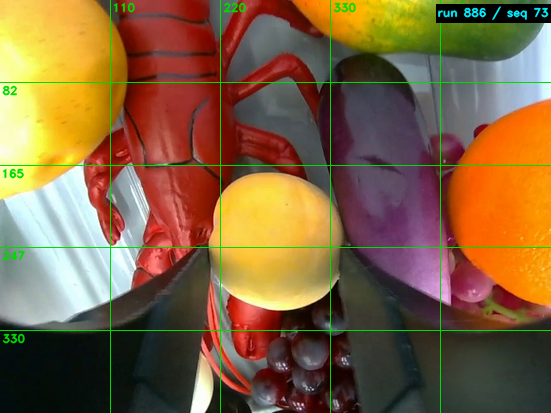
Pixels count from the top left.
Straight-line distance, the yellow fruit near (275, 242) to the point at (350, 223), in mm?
33 millimeters.

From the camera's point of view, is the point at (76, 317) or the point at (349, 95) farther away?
The point at (349, 95).

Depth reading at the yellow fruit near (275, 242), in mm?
130 millimeters.

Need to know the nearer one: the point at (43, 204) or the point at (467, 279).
The point at (467, 279).

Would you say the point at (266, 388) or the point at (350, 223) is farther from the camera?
The point at (266, 388).

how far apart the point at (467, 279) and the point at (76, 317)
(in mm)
156 millimeters.

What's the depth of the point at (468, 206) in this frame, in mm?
125 millimeters.

